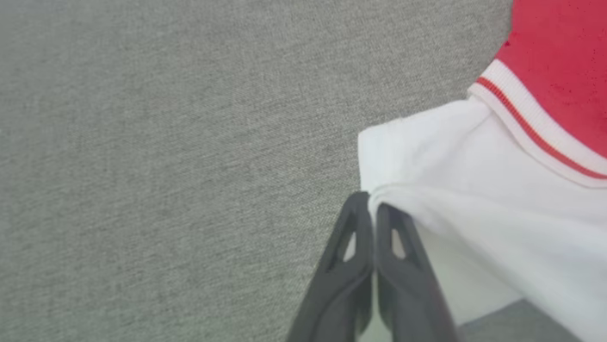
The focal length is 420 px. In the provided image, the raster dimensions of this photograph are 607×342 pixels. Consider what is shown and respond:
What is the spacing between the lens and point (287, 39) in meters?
0.200

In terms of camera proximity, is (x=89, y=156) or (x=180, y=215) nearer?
(x=180, y=215)

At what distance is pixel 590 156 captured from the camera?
0.134 m

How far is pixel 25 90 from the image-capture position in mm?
237

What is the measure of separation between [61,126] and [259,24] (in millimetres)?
100

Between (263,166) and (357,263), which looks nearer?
(357,263)

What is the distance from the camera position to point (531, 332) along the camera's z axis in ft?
0.398

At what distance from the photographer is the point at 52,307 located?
17.3cm

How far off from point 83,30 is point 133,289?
0.153 metres

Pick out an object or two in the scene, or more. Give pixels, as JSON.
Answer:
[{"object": "sleeve", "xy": [535, 221]}]

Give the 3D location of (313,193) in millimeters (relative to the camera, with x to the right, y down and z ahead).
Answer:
(4, 8, 161)

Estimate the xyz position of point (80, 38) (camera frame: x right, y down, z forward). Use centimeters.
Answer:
(-11.4, -6.9, 24.5)

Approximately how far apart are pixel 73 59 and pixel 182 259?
13.4 cm

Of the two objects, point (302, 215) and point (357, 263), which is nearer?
point (357, 263)

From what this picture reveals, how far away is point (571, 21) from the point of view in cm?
15.6

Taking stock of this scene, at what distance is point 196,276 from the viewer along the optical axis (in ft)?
0.528

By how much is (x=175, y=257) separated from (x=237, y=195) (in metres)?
0.031

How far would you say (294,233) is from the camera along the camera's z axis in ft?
0.513
